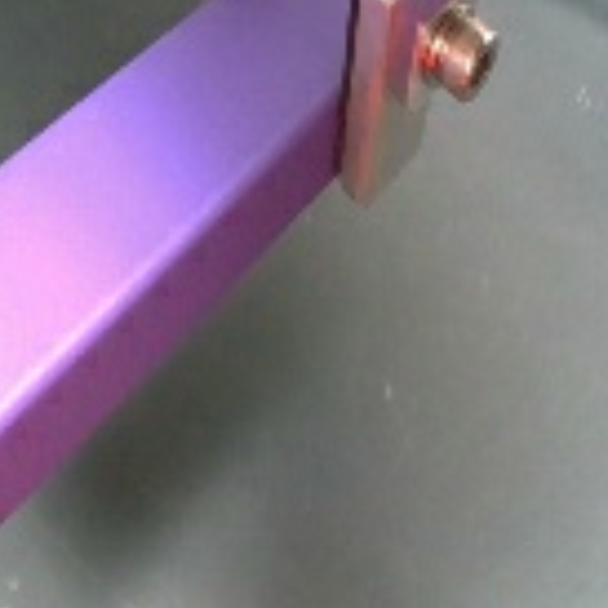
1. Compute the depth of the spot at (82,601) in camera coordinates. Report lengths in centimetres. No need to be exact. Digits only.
18
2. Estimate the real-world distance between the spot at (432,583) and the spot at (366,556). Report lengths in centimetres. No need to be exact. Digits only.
2
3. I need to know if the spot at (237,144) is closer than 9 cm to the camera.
Nope
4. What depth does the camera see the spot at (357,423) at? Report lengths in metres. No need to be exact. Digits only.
0.20
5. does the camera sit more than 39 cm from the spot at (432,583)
Nope
